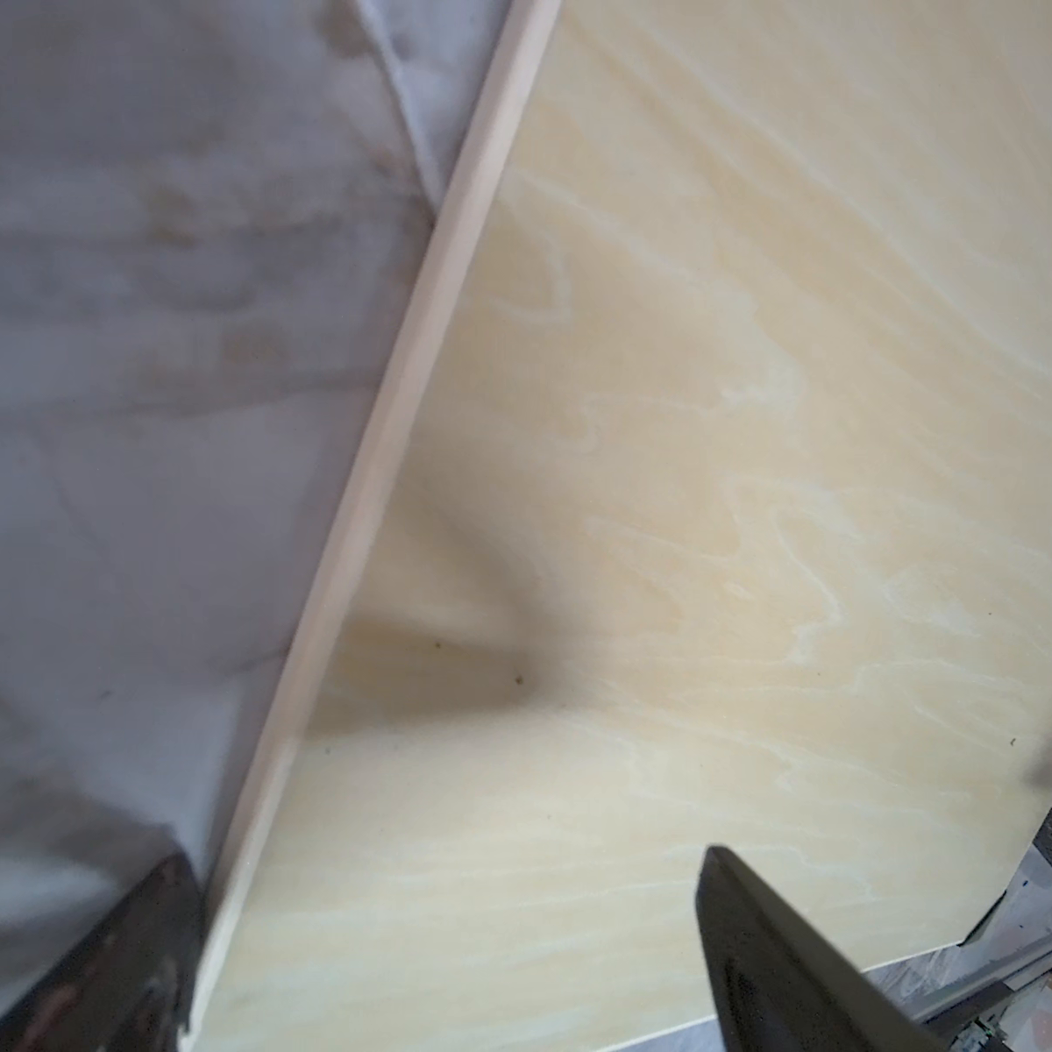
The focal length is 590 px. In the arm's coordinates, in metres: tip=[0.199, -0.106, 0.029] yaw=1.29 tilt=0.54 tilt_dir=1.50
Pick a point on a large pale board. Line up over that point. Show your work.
Large pale board: pixel (832, 429)
Where the gripper would land: (412, 809)
Error right in the image ~ 0.097 m
Error up in the image ~ 0.057 m
Image right, in the arm's axes = (cos(yaw), sin(yaw)) = (cos(1.29), sin(1.29)) = (0.277, 0.961)
Image up, in the arm's axes = (-sin(yaw), cos(yaw)) = (-0.961, 0.277)
Move = error right * image right + error up * image up = 0.097 * (0.277, 0.961) + 0.057 * (-0.961, 0.277) = (-0.028, 0.109) m
Goal = tip + move = (0.199, -0.106) + (-0.028, 0.109) = (0.171, 0.003) m
Length of the move = sqrt((-0.028)**2 + 0.109**2) = 0.113 m
Lined up to begin with (within 0.02 m)? 0.113 >= 0.02, so no
